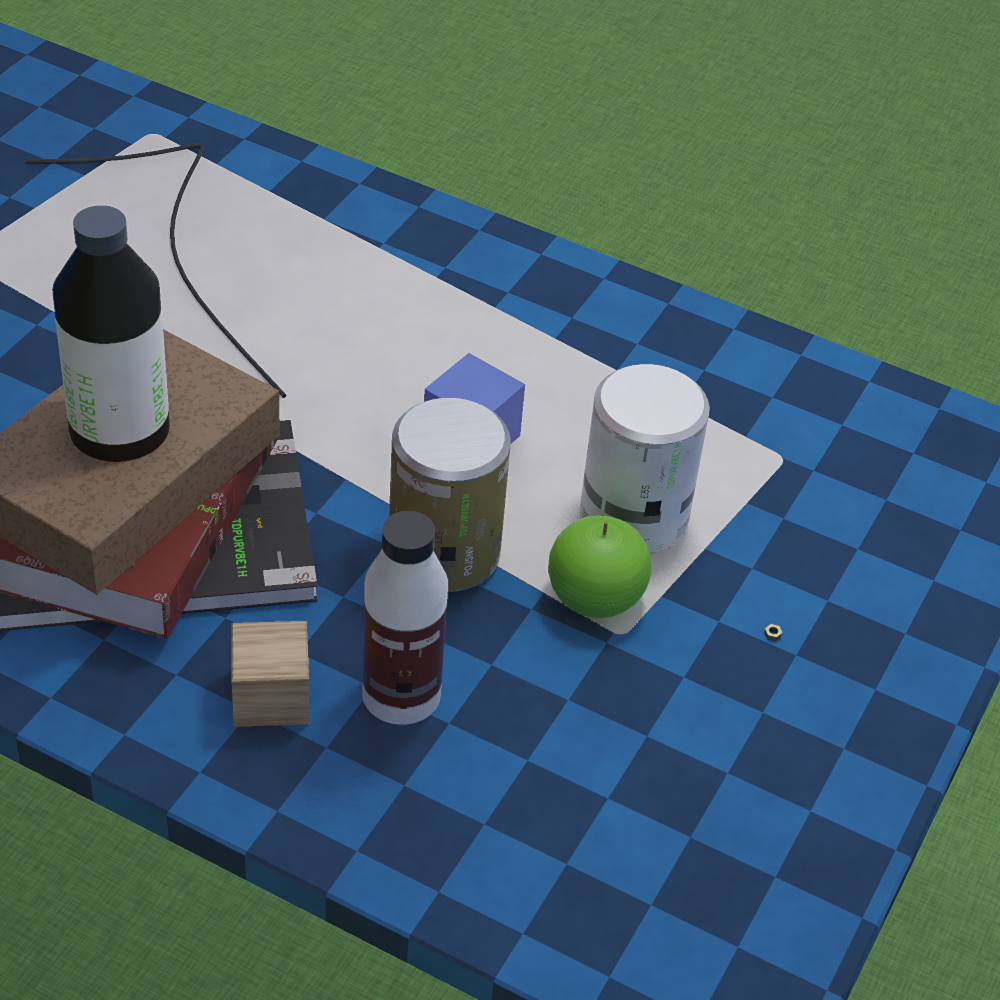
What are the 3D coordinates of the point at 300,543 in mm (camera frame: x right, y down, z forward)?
(-129, 28, 1322)

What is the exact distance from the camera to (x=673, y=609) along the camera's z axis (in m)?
1.324

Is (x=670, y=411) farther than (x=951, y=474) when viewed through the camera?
No

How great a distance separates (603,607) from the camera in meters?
1.282

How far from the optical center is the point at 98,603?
1258 mm

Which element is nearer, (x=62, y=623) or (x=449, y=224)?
(x=62, y=623)

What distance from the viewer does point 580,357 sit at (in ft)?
4.887

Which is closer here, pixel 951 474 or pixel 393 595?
pixel 393 595

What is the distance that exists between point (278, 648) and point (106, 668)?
118mm

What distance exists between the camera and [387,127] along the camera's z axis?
294.5 centimetres

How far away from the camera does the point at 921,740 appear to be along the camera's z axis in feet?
4.138

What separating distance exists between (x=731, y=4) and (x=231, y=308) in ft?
6.340

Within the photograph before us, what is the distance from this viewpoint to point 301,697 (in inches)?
48.01

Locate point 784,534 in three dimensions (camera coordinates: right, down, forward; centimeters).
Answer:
(19.2, 2.3, 137.8)

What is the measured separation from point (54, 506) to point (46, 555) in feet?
0.111

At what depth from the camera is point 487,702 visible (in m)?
1.260

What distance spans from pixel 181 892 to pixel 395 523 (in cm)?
97.8

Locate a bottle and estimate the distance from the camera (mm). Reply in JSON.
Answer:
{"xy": [111, 342], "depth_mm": 1190}
